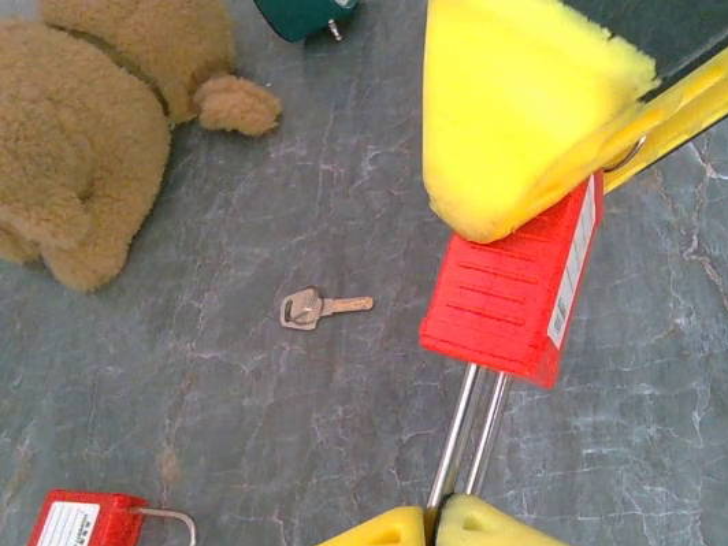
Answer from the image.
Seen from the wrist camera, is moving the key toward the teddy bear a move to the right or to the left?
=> left
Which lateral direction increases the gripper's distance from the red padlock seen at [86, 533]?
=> right
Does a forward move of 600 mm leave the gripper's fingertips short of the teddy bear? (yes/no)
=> no
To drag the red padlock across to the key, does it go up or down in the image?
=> up
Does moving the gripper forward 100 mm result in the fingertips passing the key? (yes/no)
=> no
